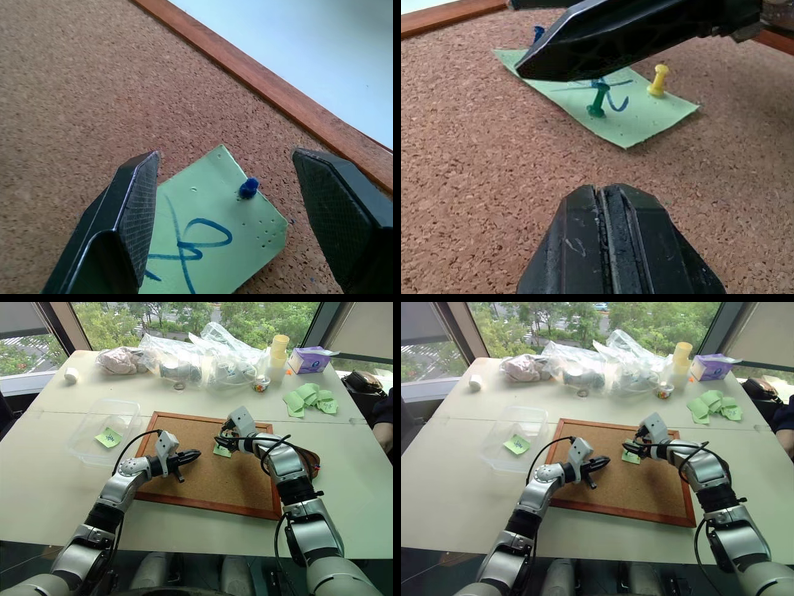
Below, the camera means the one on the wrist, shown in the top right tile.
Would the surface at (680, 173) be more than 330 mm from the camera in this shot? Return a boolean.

False

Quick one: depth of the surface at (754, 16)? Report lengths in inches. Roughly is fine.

5

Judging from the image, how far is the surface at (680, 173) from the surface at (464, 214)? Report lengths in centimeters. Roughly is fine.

8

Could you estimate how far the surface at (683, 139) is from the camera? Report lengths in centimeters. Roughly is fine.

16

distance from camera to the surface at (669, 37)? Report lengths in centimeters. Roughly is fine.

14

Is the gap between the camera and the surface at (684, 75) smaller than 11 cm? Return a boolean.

False

